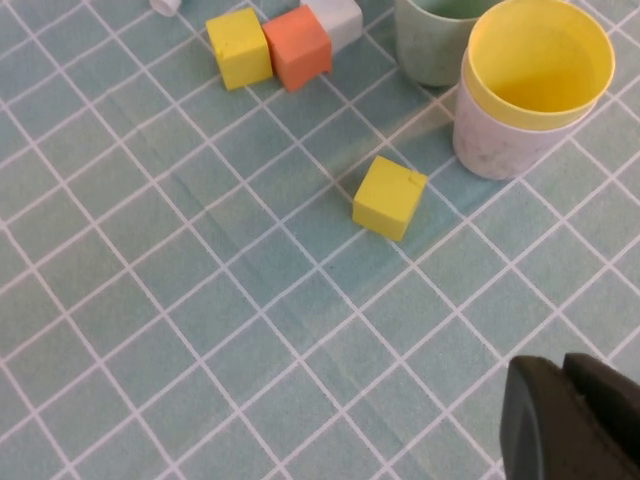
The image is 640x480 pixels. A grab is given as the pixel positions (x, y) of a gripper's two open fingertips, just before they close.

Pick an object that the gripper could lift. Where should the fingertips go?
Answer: [[347, 188], [428, 225]]

